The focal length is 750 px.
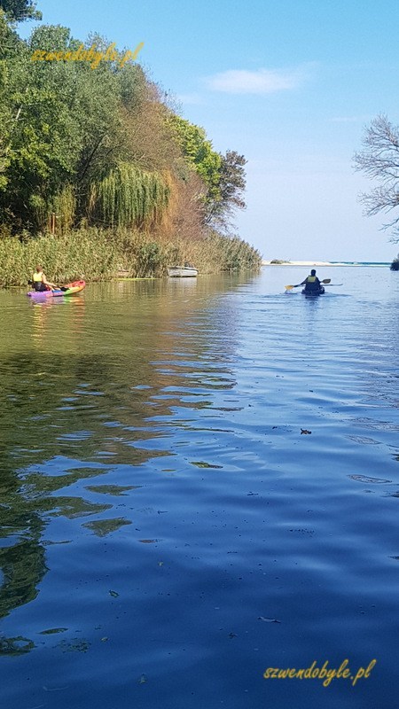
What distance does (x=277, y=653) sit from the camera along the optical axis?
10.4 ft

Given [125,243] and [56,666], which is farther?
[125,243]

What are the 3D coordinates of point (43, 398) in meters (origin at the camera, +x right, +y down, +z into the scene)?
(-1.85, 0.52, 8.95)

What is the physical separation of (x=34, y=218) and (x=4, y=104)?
8.43m

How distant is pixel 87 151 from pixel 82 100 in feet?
13.7

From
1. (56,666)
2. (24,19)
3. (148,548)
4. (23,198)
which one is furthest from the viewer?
(24,19)

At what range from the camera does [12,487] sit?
5.45 m

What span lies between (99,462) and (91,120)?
38.2m

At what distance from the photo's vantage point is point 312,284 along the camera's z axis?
31109 millimetres

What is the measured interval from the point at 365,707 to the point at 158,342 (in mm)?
12309

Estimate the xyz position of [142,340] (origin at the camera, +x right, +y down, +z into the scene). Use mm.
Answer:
(-1156, -278, 15195)

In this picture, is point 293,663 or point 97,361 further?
point 97,361

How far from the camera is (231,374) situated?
36.4 ft

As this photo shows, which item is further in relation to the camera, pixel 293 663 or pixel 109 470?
pixel 109 470

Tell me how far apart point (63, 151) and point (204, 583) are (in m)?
35.9

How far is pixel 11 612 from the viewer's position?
138 inches

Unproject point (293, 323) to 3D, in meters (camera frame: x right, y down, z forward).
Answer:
(2.56, -0.85, 20.38)

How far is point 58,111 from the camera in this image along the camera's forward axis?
3634 centimetres

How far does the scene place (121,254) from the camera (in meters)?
45.3

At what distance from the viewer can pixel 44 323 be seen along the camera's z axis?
731 inches

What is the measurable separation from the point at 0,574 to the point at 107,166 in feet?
142

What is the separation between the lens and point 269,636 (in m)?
3.32

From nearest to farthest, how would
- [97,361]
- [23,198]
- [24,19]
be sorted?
[97,361] < [23,198] < [24,19]
